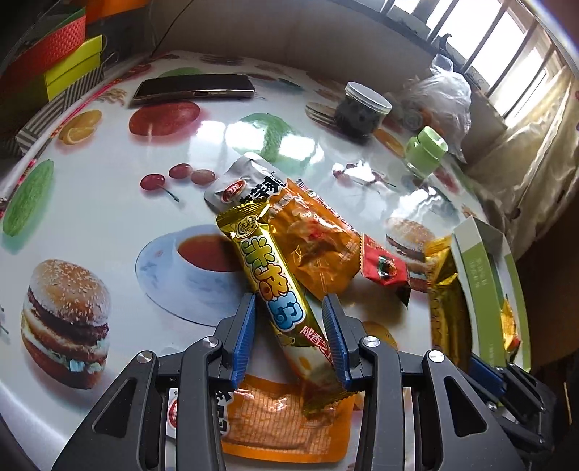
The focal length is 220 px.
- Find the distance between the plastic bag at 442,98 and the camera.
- roughly 301 mm
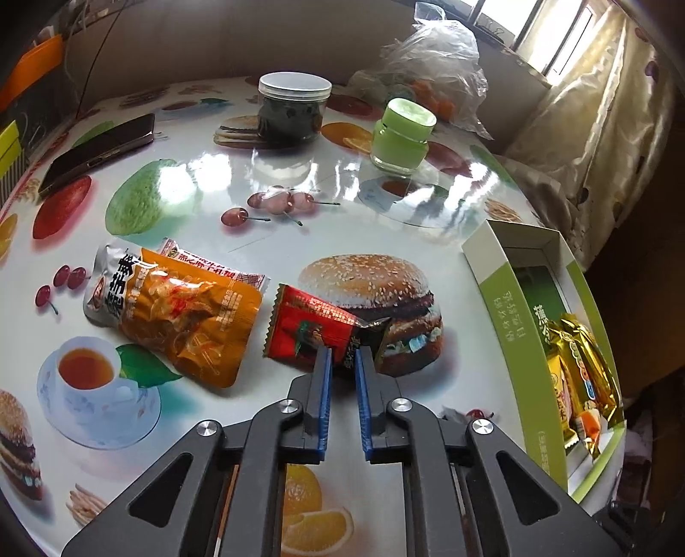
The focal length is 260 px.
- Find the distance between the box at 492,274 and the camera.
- roughly 170 mm
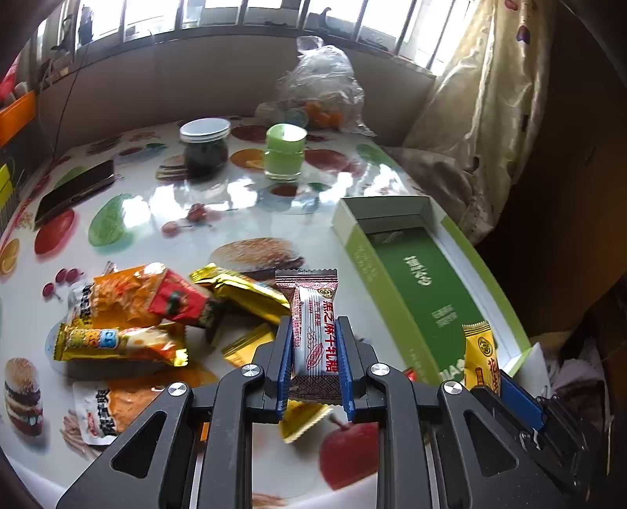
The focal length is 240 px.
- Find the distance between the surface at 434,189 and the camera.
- roughly 573 mm
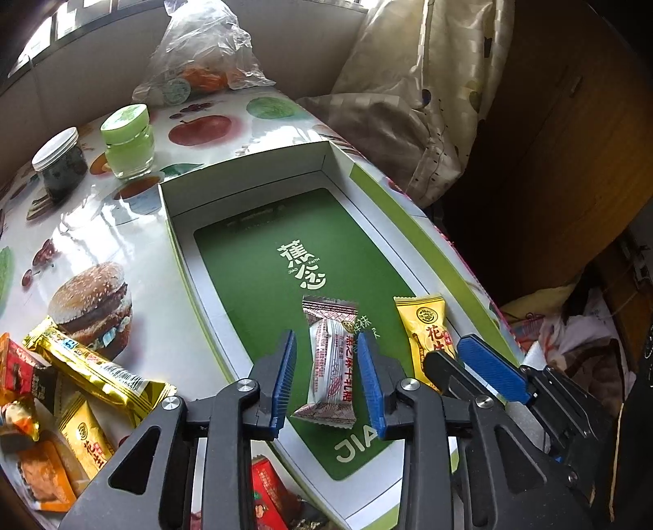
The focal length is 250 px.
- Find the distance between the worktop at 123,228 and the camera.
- roughly 155 mm
